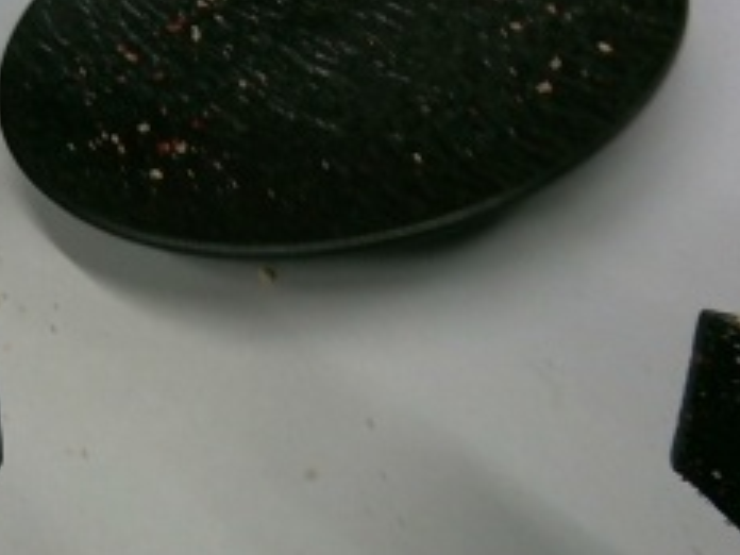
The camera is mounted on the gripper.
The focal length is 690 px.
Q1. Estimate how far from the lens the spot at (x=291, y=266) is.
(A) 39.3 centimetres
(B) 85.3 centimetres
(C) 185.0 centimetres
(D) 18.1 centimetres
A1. D

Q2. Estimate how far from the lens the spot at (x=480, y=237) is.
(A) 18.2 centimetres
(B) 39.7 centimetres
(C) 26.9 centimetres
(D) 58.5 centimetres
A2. A

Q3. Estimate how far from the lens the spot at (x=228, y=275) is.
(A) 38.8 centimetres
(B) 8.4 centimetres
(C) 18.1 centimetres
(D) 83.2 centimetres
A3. C

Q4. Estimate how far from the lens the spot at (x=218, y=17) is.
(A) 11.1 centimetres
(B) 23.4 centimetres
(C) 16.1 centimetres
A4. B

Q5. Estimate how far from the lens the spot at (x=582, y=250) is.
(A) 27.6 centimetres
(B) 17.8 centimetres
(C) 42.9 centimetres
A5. B

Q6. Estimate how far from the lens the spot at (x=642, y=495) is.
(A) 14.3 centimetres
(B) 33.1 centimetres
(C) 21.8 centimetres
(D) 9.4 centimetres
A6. A

